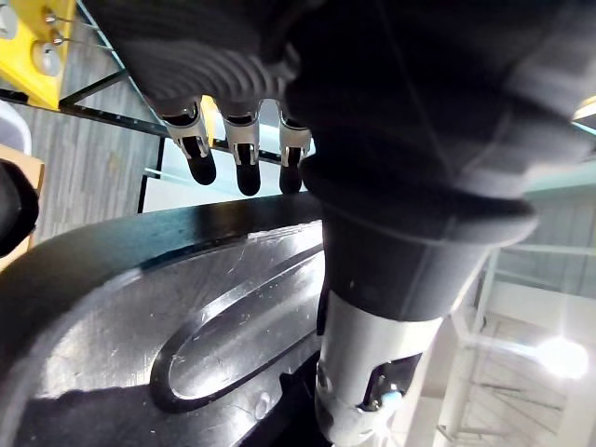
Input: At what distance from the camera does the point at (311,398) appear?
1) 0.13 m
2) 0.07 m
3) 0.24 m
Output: 1
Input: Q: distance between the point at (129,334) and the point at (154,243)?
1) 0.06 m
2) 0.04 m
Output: 2
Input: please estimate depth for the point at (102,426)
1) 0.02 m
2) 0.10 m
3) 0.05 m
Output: 2
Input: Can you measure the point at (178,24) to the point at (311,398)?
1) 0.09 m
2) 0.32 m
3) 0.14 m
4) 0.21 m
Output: 3
